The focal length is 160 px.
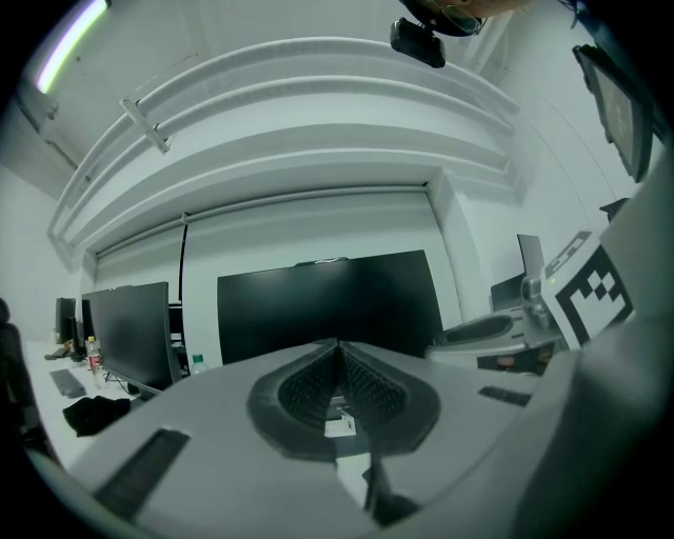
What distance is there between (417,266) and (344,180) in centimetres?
76.0

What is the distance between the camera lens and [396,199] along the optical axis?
3.203 ft

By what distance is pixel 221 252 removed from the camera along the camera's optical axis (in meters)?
0.826

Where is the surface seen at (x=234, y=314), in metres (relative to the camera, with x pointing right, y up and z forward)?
(-0.238, -0.108, 0.320)

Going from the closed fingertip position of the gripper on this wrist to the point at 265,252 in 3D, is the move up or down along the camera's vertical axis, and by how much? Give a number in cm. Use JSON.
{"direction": "up", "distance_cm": 13.8}

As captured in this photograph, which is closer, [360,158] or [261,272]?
[261,272]

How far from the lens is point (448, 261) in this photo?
0.903 metres

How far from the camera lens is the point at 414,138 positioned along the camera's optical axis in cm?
80.9

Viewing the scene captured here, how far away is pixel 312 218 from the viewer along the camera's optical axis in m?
0.902

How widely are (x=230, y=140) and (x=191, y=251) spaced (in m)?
0.720

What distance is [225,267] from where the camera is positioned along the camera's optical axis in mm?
807

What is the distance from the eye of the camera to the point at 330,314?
1.091 feet

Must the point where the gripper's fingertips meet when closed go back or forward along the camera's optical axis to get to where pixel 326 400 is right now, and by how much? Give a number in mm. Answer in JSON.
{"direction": "back", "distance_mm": 19}

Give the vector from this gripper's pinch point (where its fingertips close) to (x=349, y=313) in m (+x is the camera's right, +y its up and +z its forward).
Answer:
(0.016, -0.046, 0.225)

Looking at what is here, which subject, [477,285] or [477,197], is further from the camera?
[477,197]

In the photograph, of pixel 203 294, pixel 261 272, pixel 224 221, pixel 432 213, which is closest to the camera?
pixel 261 272

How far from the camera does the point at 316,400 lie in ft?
0.261

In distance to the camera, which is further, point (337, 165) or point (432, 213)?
point (432, 213)

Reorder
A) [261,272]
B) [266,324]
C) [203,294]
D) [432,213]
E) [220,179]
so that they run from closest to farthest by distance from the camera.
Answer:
[266,324] < [261,272] < [220,179] < [203,294] < [432,213]

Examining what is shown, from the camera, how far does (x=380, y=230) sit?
914 millimetres

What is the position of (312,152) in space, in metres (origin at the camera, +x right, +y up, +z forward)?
(-0.149, 0.669, 0.799)

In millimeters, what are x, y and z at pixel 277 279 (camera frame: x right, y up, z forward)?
(-137, -28, 346)

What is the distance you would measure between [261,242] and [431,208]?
112.9 centimetres

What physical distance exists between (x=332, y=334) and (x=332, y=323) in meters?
0.022

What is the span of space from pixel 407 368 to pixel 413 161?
110.7 centimetres

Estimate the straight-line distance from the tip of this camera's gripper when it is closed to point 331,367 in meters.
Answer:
0.023

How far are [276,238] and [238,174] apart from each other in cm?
42.0
